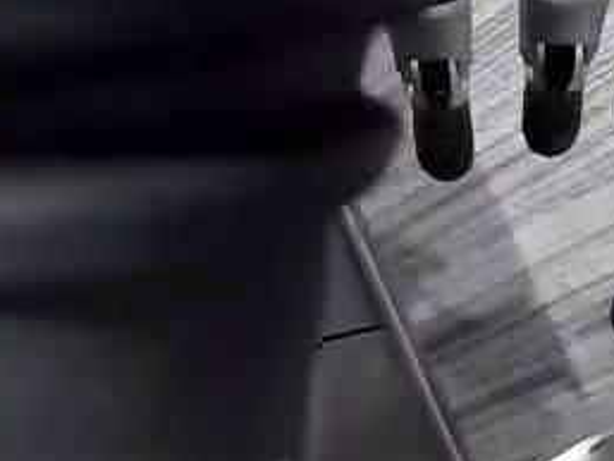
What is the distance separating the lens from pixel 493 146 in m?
0.64

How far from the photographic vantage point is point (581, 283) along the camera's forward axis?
1.916ft

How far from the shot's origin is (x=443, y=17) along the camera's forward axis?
0.433 ft

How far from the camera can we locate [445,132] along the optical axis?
0.17m

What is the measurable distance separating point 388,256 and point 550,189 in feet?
0.58

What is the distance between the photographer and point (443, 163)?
0.587 feet

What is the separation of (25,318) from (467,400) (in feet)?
2.11

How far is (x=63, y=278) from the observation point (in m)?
0.05

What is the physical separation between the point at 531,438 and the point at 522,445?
0.01m

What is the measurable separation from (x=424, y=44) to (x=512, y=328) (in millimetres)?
525

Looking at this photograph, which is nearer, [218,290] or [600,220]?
[218,290]

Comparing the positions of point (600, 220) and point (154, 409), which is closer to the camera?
point (154, 409)

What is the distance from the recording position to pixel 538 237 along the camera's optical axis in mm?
610

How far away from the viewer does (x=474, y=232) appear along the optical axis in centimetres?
64.7

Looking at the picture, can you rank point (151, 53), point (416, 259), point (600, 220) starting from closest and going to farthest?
point (151, 53) < point (600, 220) < point (416, 259)

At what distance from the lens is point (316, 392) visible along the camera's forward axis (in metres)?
0.33

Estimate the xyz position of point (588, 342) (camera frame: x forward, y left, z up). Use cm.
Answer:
(58.0, -24.1, -9.5)

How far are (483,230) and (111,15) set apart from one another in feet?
2.03

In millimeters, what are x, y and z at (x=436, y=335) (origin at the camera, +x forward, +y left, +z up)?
(672, -122, -100)

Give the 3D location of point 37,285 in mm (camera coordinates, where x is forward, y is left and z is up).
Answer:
(49, 16, -4)

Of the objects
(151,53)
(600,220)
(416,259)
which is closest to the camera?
(151,53)

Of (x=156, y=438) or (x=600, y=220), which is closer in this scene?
(x=156, y=438)
